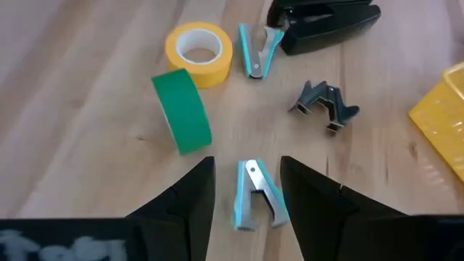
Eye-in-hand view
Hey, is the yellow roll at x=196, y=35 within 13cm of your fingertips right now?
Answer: No.
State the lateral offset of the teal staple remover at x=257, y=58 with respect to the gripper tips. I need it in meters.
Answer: Right: 0.014m.
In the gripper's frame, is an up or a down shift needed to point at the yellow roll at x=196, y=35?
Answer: Up.
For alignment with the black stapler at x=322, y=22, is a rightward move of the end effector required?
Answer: Yes.
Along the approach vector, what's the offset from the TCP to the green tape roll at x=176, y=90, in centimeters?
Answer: 5.6cm.
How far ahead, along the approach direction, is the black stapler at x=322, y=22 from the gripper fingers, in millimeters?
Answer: 165mm.
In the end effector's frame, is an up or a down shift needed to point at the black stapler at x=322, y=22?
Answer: Up.
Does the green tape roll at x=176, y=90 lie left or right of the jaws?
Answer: Left.
